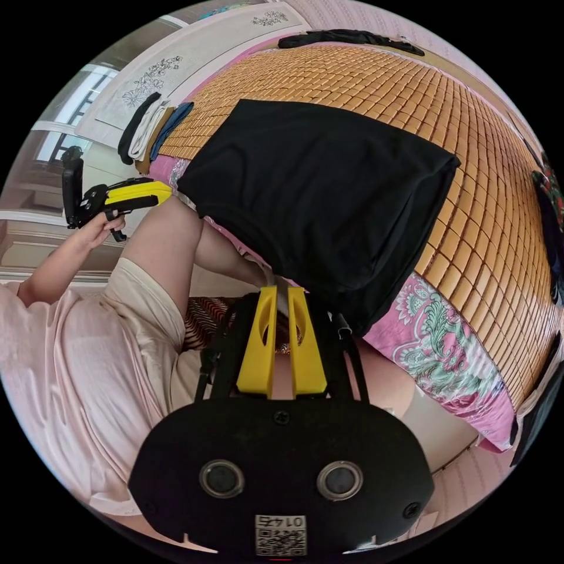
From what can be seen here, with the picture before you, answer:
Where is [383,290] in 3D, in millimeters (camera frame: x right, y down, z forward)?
(123, 3, 180)

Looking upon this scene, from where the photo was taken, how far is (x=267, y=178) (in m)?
0.229

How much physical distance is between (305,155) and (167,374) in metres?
0.414

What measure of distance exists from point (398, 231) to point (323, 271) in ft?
0.356

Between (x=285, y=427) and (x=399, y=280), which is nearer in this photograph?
(x=285, y=427)

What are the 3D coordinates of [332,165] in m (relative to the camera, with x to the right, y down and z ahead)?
(0.069, -0.174, 0.189)

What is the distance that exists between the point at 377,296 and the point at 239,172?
0.299 meters

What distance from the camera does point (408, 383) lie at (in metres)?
0.189

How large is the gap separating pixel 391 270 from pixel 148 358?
372 mm

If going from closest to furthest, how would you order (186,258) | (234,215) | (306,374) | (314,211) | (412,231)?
(306,374) < (412,231) < (314,211) < (234,215) < (186,258)

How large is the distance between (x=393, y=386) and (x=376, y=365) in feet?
0.147

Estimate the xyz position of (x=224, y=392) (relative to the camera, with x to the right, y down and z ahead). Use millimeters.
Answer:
(-24, 42, 56)

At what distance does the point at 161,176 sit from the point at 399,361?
0.846 m

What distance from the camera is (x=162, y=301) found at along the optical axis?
0.989 ft

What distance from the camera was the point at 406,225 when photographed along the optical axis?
160 millimetres

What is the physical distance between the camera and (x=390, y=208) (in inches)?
6.25

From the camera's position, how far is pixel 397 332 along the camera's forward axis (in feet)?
0.611

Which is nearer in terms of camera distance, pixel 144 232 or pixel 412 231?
pixel 412 231

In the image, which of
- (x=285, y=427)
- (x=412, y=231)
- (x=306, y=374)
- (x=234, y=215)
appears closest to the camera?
(x=285, y=427)

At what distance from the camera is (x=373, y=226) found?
0.558 ft

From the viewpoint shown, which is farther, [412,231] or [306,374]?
[412,231]

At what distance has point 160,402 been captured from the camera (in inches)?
6.75

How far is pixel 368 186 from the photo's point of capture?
171mm
